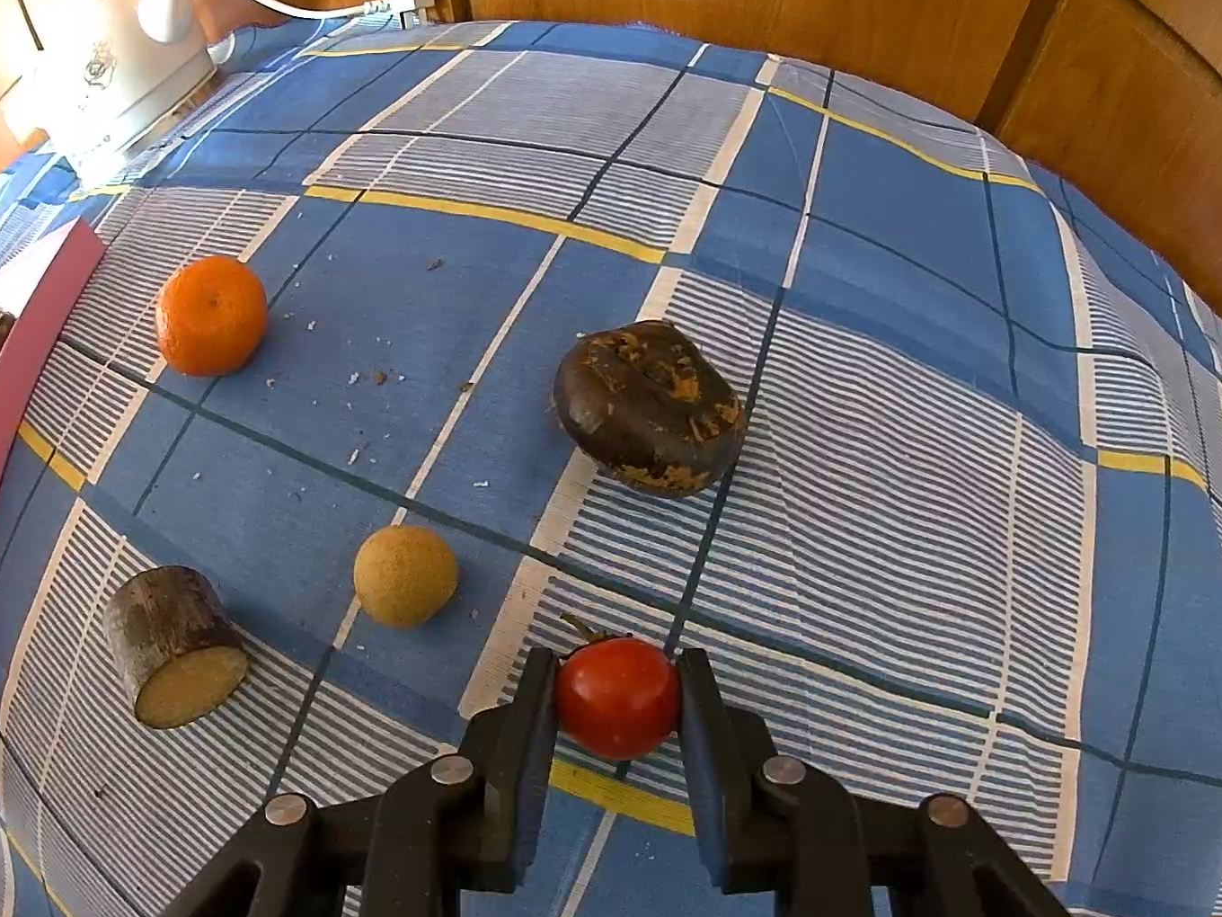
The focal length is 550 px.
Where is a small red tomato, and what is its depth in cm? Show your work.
Pixel: (619, 699)
Endpoints: (556, 685), (679, 694)
Size in pixels = √((679 − 556)² + (694 − 685)²) = 123 px
Actual size ≈ 2.5 cm
Distance = focal length × actual size / size in pixels = 550 × 2.5 / 123 = 11.2 cm
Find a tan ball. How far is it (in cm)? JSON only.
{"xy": [405, 575], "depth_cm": 11.3}
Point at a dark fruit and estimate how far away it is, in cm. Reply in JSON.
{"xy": [650, 409], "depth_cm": 11.8}
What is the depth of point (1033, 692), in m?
0.12
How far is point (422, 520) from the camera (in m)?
0.14
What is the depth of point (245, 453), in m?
0.14
